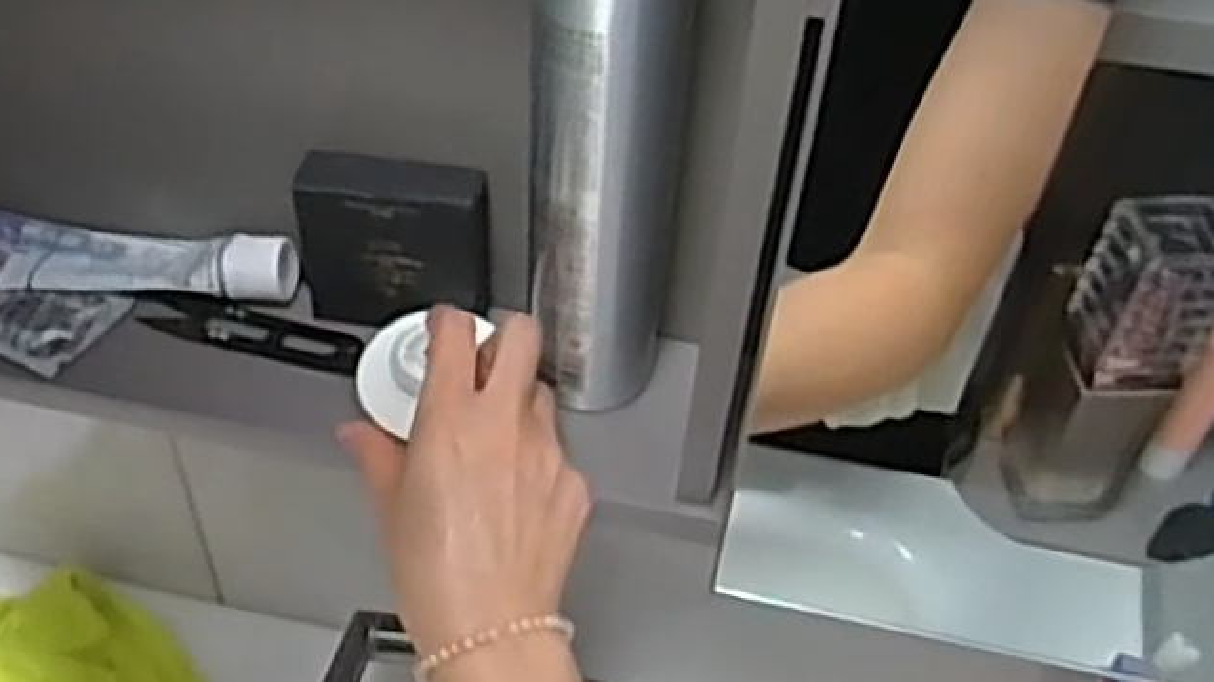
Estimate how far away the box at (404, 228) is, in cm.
54.7
